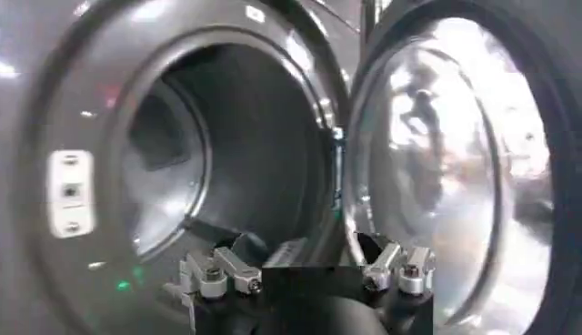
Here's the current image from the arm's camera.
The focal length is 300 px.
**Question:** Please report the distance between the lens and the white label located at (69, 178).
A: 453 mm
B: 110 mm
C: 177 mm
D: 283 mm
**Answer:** D

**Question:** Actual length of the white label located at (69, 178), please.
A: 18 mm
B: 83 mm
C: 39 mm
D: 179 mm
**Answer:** B

